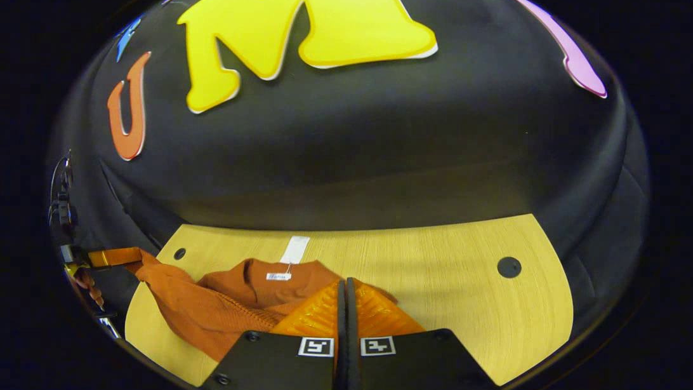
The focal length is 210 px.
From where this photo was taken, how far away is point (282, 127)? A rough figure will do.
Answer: About 10 in
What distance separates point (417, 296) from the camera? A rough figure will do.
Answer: About 11 in
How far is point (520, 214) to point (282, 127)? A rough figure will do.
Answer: About 21 in
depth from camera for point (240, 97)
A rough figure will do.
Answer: About 9 in
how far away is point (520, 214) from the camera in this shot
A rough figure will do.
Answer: About 14 in
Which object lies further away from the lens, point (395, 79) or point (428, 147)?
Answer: Point (428, 147)
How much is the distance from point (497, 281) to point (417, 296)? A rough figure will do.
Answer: About 6 in
